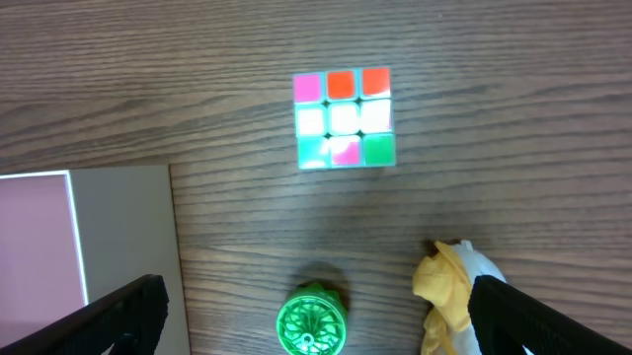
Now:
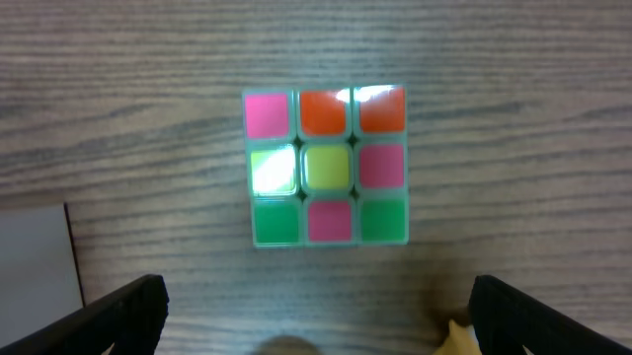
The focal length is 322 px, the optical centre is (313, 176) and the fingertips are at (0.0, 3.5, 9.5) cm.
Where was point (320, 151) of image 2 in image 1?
[339, 108]
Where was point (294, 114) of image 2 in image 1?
[324, 86]
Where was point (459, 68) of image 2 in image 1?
[439, 63]
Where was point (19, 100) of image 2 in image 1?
[144, 96]
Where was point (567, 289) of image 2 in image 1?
[533, 225]
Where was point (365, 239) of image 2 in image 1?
[368, 162]
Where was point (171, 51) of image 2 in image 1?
[242, 60]
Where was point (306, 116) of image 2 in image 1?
[331, 87]
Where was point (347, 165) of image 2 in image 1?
[355, 116]
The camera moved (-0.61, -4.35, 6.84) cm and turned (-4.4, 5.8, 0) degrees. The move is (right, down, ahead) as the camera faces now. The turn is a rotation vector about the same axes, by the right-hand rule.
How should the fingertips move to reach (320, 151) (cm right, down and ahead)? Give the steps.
In image 1: (339, 108)
Lens distortion: small
Without the rotation = (339, 108) rotated by (4.4, -5.8, 0) degrees = (307, 82)
Disparity in y = 82 - 151 = -69 px
Pixels from centre = 82 - 176 = -94 px
Depth = (focal length * move down - pixels from centre * move ahead) / disparity = (322 * (-4.35) - (-94) * 6.84) / (-69) = (-1400.7 - (-642.96)) / (-69) = -757.74 / (-69) = 11.0 cm
Right of the camera = (x - centre x) * depth / focal length = (320 - 313) * 11.0 / 322 = 0.2 cm
Down from the camera = (y - centre y) * depth / focal length = (151 - 176) * 11.0 / 322 = -0.9 cm
From the fingertips = (right, down, depth) - fingertips = (0.2, -0.9, 11.0) - (0.0, 3.5, 9.5) = (0.2, -4.4, 1.5) cm
Between the fingers? no
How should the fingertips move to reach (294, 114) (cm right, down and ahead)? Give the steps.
In image 1: (324, 86)
Lens distortion: small
Without the rotation = (324, 86) rotated by (4.4, -5.8, 0) degrees = (291, 59)
Disparity in y = 59 - 114 = -55 px
Pixels from centre = 59 - 176 = -117 px
Depth = (focal length * move down - pixels from centre * move ahead) / disparity = (322 * (-4.35) - (-117) * 6.84) / (-55) = (-1400.7 - (-800.28)) / (-55) = -600.42 / (-55) = 10.9 cm
Right of the camera = (x - centre x) * depth / focal length = (294 - 313) * 10.9 / 322 = -0.6 cm
Down from the camera = (y - centre y) * depth / focal length = (114 - 176) * 10.9 / 322 = -2.1 cm
From the fingertips = (right, down, depth) - fingertips = (-0.6, -2.1, 10.9) - (0.0, 3.5, 9.5) = (-0.6, -5.6, 1.4) cm
Between the fingers? no
